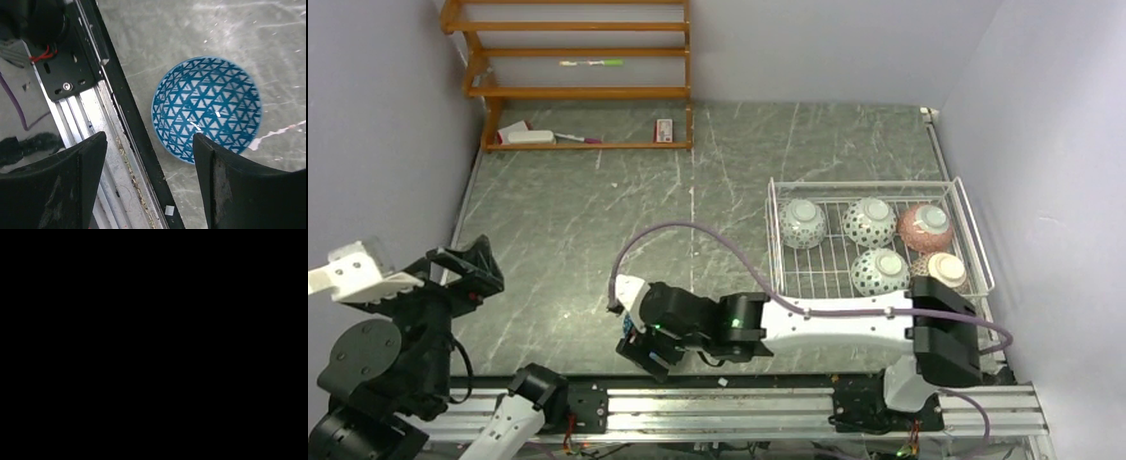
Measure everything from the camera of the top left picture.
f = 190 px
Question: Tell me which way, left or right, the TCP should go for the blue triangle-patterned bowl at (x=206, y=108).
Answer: right

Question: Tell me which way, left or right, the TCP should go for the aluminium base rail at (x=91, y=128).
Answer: left

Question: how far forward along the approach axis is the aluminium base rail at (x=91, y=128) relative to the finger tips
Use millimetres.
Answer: approximately 71 millimeters

